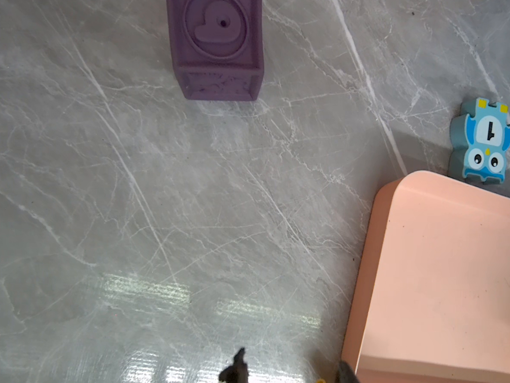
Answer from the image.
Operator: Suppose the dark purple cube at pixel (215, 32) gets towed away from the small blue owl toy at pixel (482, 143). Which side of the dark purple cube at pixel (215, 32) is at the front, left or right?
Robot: Left
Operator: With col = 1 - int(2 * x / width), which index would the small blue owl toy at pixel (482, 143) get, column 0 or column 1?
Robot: Column 0
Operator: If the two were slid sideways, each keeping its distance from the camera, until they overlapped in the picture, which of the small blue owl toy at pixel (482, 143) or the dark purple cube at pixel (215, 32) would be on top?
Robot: The dark purple cube
